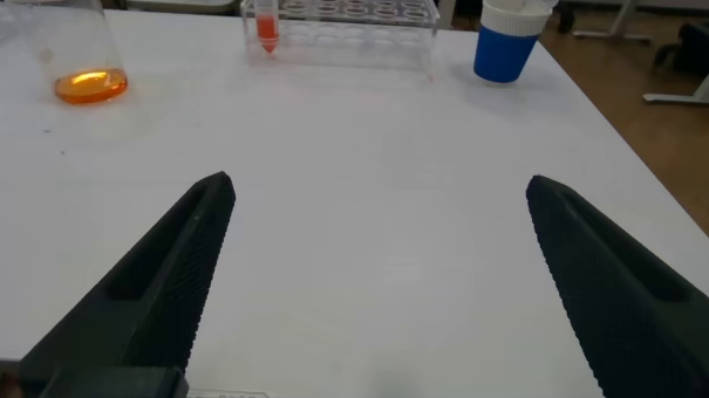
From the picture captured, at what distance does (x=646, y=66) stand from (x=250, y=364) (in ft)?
10.078

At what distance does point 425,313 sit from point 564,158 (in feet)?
0.779

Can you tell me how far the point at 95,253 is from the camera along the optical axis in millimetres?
270

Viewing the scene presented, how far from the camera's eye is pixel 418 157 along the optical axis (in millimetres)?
372

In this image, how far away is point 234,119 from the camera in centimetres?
40.6

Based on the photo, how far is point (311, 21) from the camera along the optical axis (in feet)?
1.586

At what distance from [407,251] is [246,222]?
127mm

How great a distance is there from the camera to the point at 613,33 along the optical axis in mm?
2714

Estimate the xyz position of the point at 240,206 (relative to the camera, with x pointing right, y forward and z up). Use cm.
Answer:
(-9.3, 31.2, -0.6)

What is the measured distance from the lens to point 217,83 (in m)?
0.462

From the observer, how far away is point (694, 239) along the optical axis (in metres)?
0.304

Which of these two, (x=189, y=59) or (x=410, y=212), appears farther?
(x=189, y=59)

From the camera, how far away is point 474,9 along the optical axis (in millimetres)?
2943

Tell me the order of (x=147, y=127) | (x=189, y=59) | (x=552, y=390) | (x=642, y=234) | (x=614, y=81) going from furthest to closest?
(x=614, y=81) → (x=189, y=59) → (x=147, y=127) → (x=642, y=234) → (x=552, y=390)

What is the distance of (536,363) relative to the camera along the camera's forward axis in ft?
0.751

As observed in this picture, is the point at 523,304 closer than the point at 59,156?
Yes

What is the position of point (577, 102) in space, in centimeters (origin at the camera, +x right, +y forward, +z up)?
(27.3, 46.5, 11.8)

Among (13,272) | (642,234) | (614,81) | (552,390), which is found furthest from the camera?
(614,81)

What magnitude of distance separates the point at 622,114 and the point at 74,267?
235.7 centimetres

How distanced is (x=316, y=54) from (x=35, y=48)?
0.304 m

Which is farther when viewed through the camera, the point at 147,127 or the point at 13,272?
the point at 147,127

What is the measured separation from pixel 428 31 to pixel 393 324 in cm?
38.2

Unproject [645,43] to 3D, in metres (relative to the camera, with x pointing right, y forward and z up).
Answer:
(2.081, 2.714, 1.110)
